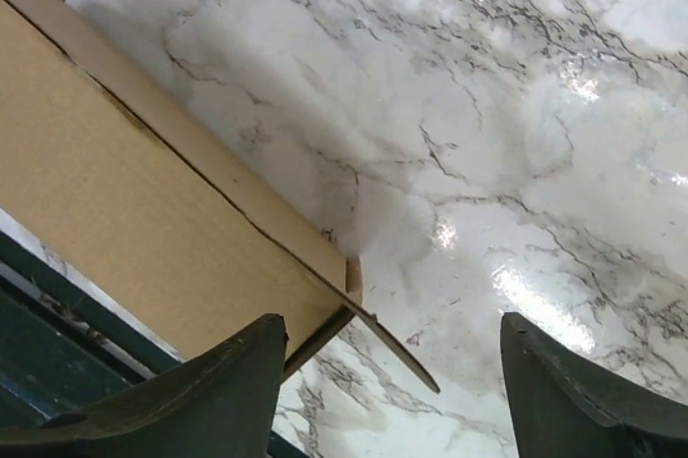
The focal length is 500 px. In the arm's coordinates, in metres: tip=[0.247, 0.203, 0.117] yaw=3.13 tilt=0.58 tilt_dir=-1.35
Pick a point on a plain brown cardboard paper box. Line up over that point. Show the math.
Plain brown cardboard paper box: at (117, 178)
Spot straight below the gripper: (430, 233)
Offset right in the image ≈ -0.085 m
Offset up in the image ≈ 0.041 m
Image right, in the arm's axes = (cos(yaw), sin(yaw)) = (cos(3.13), sin(3.13)) = (-1.000, 0.012)
Image up, in the arm's axes = (-sin(yaw), cos(yaw)) = (-0.012, -1.000)
Move = offset right × image right + offset up × image up = -0.085 × (-1.000, 0.012) + 0.041 × (-0.012, -1.000) = (0.085, -0.042) m
New position = tip + move = (0.247, 0.203) + (0.085, -0.042) = (0.332, 0.161) m
Length of the move = √(0.085² + (-0.042)²) = 0.095 m
Already lined up (within 0.02 m)? 0.095 ≥ 0.02, so no
